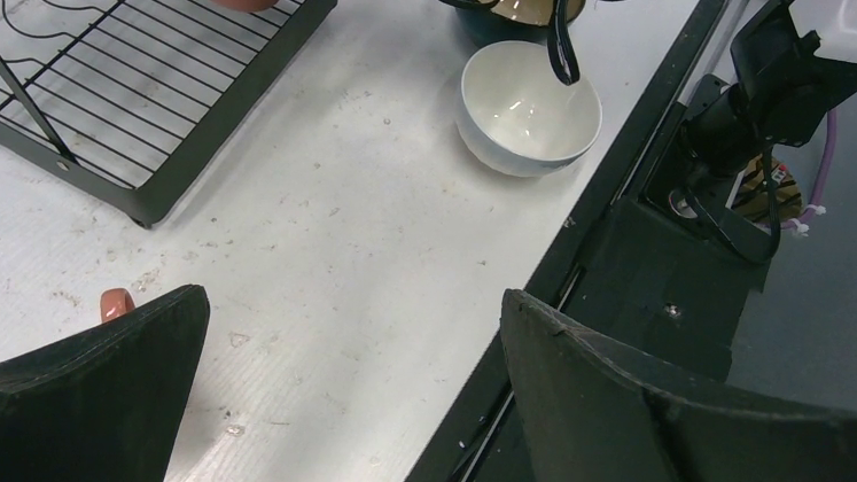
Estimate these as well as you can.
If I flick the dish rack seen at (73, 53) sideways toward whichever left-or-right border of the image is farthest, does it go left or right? right
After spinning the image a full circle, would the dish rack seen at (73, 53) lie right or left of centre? left
